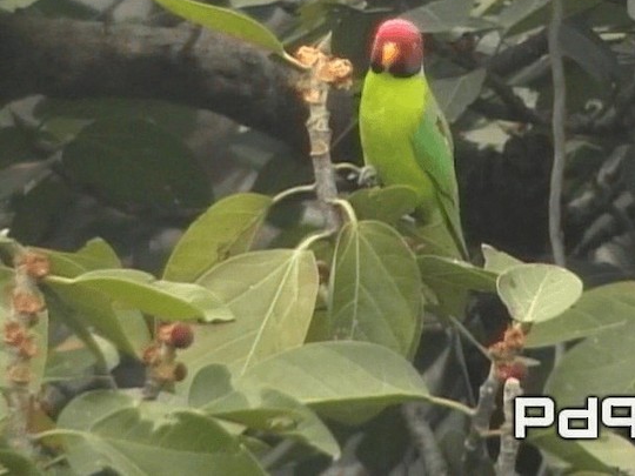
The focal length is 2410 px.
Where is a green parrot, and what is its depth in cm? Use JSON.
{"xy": [410, 132], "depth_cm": 183.0}
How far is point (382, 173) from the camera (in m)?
1.848
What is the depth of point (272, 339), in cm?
141.1
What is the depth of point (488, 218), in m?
1.960
